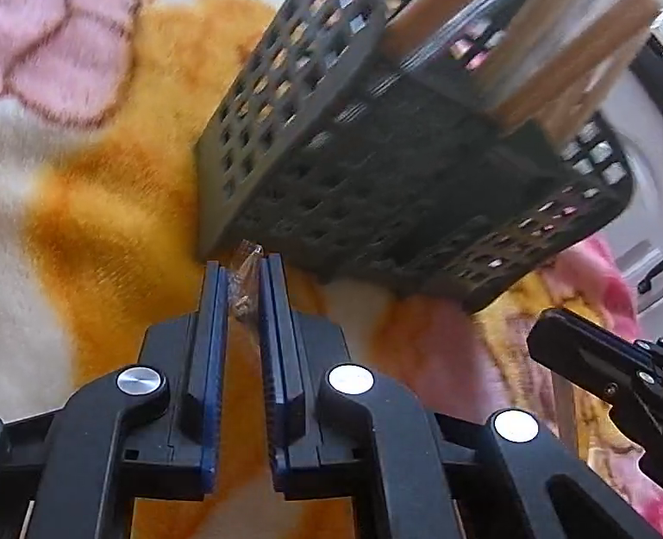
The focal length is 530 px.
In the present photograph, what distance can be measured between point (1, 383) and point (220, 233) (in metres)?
0.094

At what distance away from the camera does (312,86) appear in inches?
6.38

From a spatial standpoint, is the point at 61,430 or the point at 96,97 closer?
the point at 61,430

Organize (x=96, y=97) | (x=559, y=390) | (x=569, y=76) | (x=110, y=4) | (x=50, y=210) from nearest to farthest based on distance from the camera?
(x=569, y=76), (x=50, y=210), (x=96, y=97), (x=110, y=4), (x=559, y=390)

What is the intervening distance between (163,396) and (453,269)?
199 millimetres

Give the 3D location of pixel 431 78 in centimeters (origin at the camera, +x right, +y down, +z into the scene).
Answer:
(3.1, -5.4, 14.7)

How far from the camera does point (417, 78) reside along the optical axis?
0.145 m

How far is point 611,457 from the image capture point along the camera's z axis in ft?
1.067

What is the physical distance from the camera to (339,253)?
0.225 meters

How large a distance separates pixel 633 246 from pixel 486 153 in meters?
0.666

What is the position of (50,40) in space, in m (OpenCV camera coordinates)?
(-0.126, -0.101, 0.199)

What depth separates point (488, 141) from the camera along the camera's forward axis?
17.3 cm

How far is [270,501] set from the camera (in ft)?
0.553

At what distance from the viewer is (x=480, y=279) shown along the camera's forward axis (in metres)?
0.277

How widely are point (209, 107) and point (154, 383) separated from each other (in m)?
0.195

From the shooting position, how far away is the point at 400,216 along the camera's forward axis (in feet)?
0.674

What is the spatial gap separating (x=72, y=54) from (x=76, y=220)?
91 millimetres

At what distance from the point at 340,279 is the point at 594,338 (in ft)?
0.376

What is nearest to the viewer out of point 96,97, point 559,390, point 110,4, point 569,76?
point 569,76

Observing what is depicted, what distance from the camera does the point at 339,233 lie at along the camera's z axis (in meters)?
0.211

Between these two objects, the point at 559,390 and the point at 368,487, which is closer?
the point at 368,487

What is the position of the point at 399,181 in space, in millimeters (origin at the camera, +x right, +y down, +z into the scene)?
(25, -31, 187)

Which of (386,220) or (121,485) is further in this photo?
(386,220)
